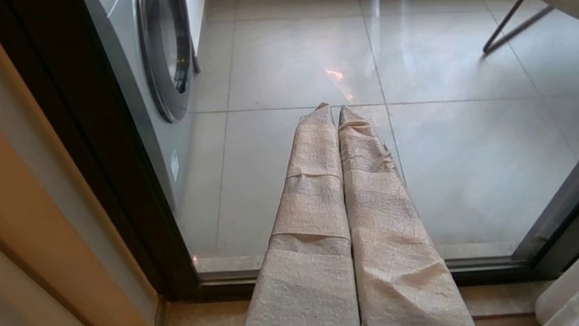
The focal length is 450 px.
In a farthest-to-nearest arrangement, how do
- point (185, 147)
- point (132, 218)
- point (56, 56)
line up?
point (185, 147) > point (132, 218) > point (56, 56)

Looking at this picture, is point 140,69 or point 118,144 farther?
point 140,69

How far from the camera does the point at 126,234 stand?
894 millimetres

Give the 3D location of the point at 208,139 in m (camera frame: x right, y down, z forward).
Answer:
(-0.264, -0.072, 1.500)

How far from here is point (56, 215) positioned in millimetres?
699

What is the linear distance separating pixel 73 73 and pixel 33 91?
0.064m

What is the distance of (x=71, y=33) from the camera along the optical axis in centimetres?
54.9

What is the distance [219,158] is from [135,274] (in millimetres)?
548

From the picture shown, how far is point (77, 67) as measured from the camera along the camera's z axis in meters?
0.588

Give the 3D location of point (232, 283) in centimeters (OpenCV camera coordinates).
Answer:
(-14.3, 31.1, 116.5)

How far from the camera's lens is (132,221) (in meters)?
0.870

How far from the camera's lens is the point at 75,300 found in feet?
3.040

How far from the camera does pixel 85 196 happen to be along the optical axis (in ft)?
2.534

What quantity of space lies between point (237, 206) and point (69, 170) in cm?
67.6

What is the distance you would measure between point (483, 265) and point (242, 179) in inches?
28.43

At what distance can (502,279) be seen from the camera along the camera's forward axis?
1172 millimetres

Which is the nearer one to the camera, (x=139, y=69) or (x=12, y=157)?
(x=12, y=157)

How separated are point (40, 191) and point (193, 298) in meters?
0.594

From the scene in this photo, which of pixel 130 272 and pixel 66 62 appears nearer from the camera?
pixel 66 62

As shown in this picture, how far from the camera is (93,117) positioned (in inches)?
25.78

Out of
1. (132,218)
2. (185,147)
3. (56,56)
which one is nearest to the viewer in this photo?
(56,56)

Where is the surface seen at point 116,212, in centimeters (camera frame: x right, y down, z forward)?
(-31.5, 9.3, 83.4)

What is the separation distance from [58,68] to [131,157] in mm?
187
